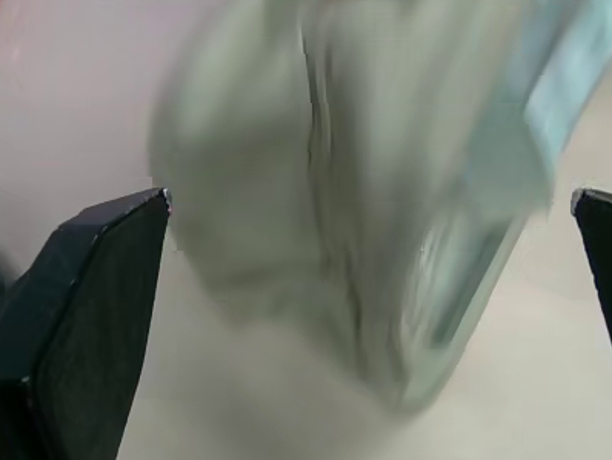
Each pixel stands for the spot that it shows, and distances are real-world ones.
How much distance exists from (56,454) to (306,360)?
19.8cm

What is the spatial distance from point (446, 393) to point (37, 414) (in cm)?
20.6

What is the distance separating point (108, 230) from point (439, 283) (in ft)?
0.46

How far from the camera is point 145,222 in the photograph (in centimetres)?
9.5

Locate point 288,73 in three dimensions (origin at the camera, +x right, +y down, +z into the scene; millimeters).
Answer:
(-4, -36, 136)

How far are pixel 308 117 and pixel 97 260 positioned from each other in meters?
0.07

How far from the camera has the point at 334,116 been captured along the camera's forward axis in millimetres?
132

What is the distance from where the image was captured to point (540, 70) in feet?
0.71

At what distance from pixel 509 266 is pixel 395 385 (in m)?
0.07

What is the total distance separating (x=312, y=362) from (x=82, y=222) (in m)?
0.19

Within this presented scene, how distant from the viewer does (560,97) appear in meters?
0.23

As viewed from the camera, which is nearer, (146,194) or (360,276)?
(146,194)

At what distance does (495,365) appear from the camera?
24.7 centimetres

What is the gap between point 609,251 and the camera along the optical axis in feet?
0.31

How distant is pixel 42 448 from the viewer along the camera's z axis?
6.6 centimetres

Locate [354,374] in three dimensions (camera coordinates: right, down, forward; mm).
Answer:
(20, 59, 255)

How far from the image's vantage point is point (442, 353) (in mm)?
240

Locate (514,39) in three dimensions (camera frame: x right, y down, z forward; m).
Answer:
(0.047, -0.043, 0.132)

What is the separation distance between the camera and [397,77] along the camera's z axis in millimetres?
124
